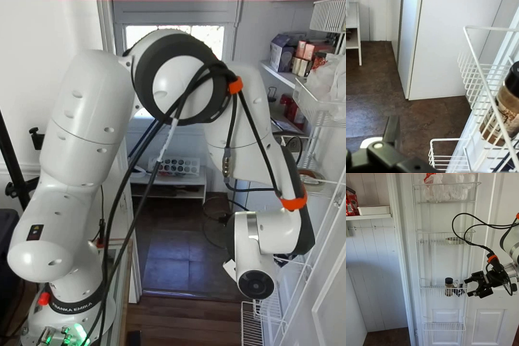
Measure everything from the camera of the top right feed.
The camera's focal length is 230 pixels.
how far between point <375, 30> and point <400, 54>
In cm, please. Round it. Approximately 38cm
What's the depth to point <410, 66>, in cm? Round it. Approximately 106cm
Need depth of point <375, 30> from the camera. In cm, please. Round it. Approximately 152cm
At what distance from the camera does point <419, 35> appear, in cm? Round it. Approximately 97cm
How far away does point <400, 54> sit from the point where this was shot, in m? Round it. Approximately 1.26m
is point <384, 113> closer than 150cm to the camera Yes
